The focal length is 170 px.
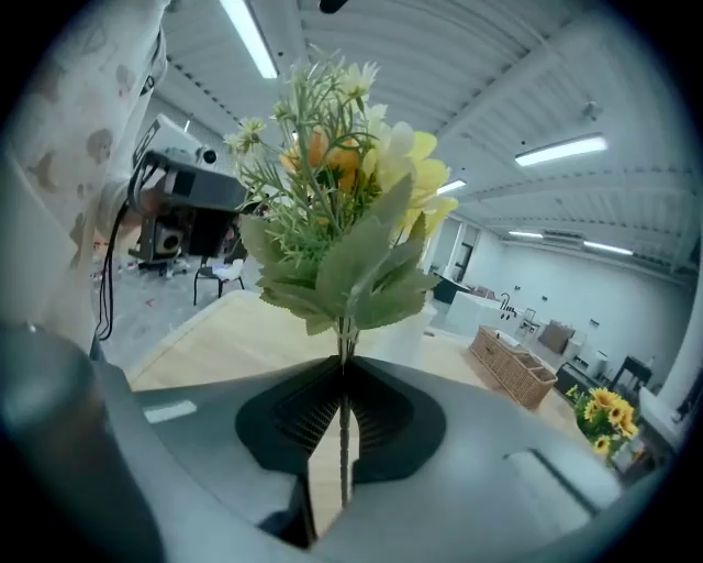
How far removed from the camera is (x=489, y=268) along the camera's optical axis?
451.0 cm

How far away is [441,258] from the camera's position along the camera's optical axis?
470.9 cm

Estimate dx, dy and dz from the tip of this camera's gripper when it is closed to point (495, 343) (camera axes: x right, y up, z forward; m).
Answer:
(0.475, -0.160, 0.303)

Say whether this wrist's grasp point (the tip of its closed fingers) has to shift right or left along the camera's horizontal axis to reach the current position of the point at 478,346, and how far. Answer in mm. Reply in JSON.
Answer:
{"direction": "right", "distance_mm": 465}

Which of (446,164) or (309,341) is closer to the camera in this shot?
(309,341)

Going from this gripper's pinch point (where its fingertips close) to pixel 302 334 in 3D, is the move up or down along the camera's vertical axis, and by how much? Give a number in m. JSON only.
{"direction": "down", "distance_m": 0.098}

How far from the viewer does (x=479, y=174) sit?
7.941ft

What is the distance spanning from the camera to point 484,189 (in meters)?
2.868

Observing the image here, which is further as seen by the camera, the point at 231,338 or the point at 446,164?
the point at 446,164

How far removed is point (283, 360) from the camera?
1.020ft

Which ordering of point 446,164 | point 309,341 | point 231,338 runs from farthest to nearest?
point 446,164, point 309,341, point 231,338

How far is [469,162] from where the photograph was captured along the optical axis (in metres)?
2.211

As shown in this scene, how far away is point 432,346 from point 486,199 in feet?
14.142

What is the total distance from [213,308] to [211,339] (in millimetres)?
137

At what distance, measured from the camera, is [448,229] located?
4.444 metres

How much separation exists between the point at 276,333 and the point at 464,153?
3.458 m

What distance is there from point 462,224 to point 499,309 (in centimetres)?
310.7

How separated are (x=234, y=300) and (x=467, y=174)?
4.079 m

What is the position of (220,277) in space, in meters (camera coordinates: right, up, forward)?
(-1.204, -0.005, 1.316)

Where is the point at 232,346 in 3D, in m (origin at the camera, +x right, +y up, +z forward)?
(-0.249, -0.148, 0.294)

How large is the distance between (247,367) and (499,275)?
678.5 centimetres

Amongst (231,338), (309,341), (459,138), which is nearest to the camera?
(231,338)

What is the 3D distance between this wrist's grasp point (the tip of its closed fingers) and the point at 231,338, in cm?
34.5

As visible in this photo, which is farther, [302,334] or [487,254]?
[487,254]

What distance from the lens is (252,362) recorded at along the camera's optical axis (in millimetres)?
278

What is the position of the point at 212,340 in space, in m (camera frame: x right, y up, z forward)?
(-0.298, -0.137, 0.287)

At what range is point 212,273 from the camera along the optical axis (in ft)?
4.384
